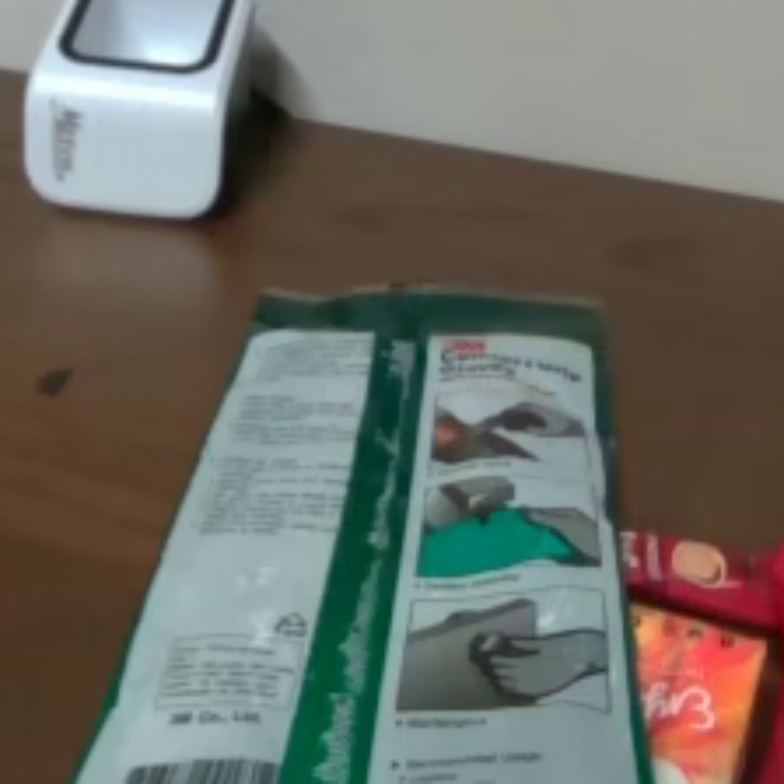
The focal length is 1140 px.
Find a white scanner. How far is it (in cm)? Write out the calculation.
Position in the image: (138, 78)
Edge pixels: (28, 73), (244, 97)
Size in pixels = √((244 - 28)² + (97 - 73)²) = 217 px
Physical size ≈ 9.4 cm
Depth = focal length · physical size / size in pixels = 1140 · 9.4 / 217 = 49.4 cm
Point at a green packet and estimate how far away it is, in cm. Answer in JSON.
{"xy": [362, 771], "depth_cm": 25.4}
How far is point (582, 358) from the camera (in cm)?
41.3
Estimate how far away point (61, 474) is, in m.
0.365
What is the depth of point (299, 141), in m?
0.610
